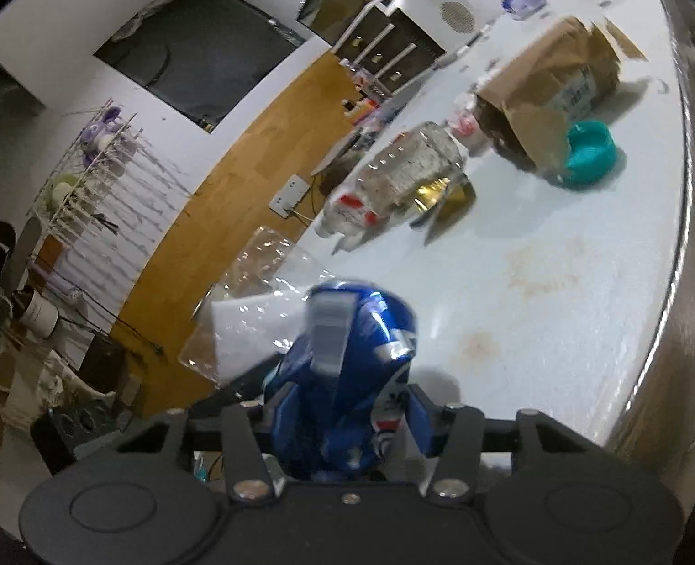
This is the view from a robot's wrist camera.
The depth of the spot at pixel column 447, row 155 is thirty-one centimetres.
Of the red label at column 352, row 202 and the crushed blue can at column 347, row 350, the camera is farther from the red label.
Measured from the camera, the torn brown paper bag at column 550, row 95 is eighteen centimetres away.
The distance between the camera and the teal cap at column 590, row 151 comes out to sixteen centimetres.
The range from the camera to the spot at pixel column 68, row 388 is ninety-two centimetres.
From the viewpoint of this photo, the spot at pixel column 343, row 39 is ninety-six centimetres away.
